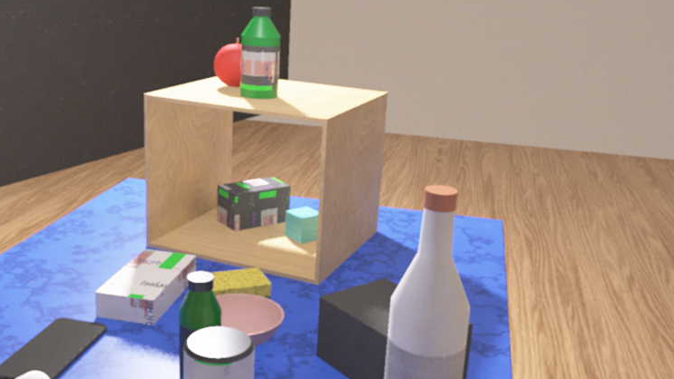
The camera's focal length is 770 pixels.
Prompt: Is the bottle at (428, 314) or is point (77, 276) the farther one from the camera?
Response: Point (77, 276)

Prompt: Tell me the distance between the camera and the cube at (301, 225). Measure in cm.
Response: 135.9 cm

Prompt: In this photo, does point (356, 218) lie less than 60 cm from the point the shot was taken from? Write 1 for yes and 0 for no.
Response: 0

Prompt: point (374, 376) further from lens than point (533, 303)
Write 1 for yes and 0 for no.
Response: 0

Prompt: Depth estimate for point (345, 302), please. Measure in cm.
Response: 96.8 cm

